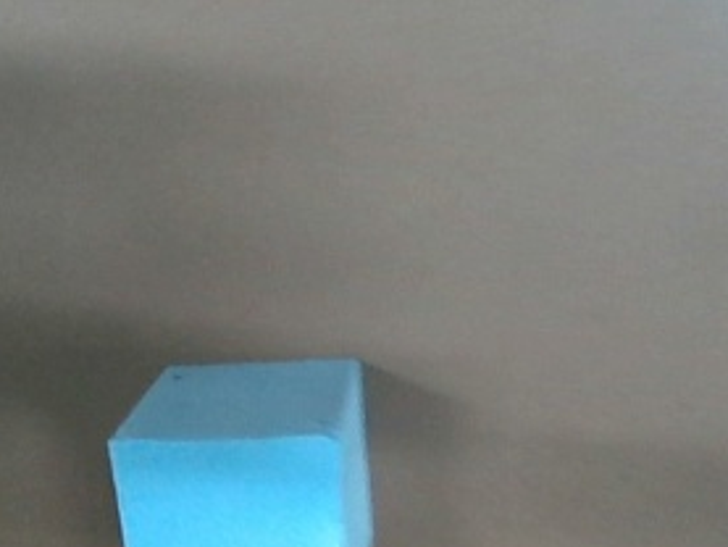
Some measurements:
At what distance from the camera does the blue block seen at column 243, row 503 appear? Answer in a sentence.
It's 24.4 cm away.
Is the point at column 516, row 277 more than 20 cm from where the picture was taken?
Yep.
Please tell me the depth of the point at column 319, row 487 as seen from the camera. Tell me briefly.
Depth: 24.3 cm.
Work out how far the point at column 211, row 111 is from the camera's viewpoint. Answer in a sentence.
I'd say 29.1 cm.
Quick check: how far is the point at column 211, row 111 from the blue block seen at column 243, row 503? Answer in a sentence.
That's roughly 11.3 cm.
